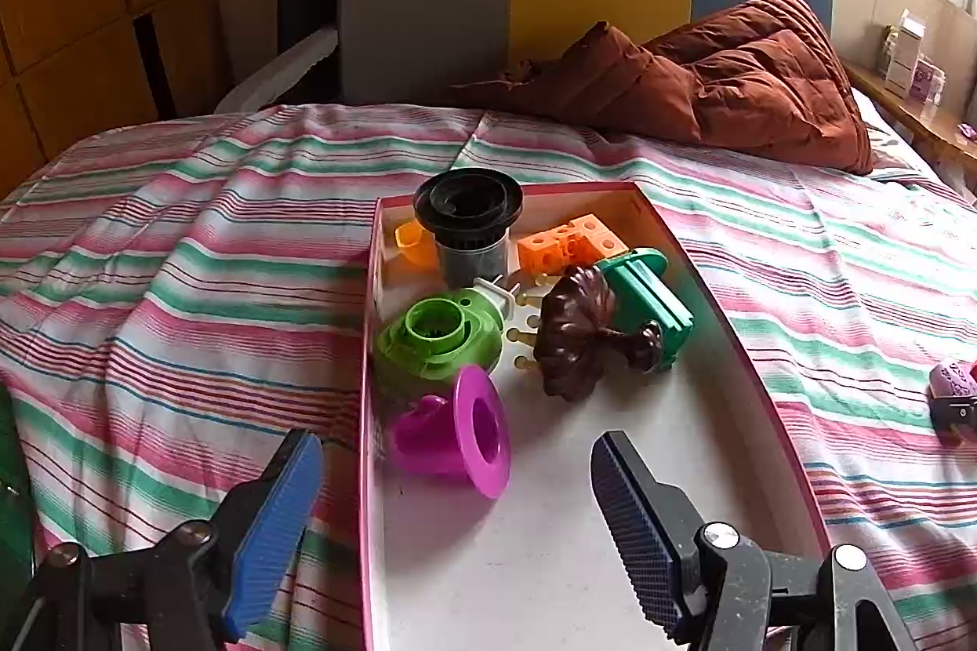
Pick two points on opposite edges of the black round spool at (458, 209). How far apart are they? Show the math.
True size ≈ 5.5 cm
Edges: (414, 209), (521, 209)
Size in pixels = 521 - 414 = 107 px
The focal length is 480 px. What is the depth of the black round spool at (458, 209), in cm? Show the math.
Distance = focal length · true size / size in pixels = 480 · 5.5 / 107 = 24.7 cm
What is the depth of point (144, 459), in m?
0.212
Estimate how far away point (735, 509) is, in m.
0.183
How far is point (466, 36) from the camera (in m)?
0.889
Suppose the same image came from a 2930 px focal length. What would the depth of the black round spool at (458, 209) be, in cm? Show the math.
Distance = focal length · true size / size in pixels = 2930 · 5.5 / 107 = 150.6 cm
